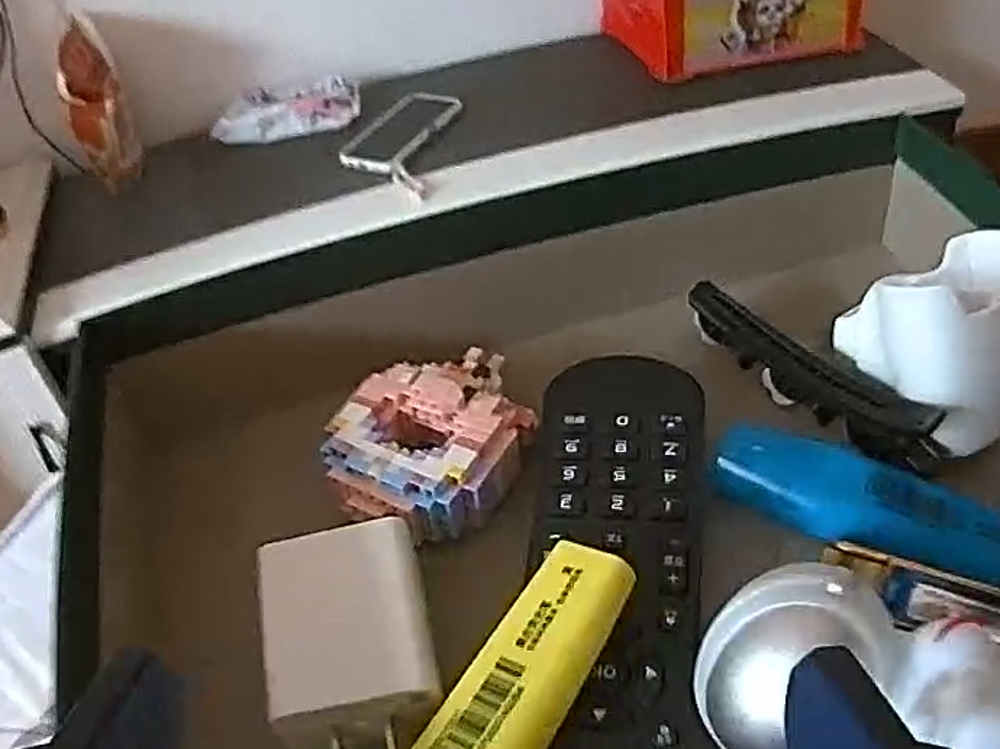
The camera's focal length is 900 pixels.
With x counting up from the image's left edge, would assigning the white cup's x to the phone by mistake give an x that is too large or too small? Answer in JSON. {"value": "too large"}
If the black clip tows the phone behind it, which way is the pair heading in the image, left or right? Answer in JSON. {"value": "right"}
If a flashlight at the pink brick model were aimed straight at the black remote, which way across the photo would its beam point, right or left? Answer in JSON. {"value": "right"}
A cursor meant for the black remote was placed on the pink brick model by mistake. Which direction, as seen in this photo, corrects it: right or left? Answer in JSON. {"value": "right"}
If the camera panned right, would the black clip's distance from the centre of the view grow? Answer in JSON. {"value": "no"}
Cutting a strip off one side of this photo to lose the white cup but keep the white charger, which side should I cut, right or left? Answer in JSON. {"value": "right"}
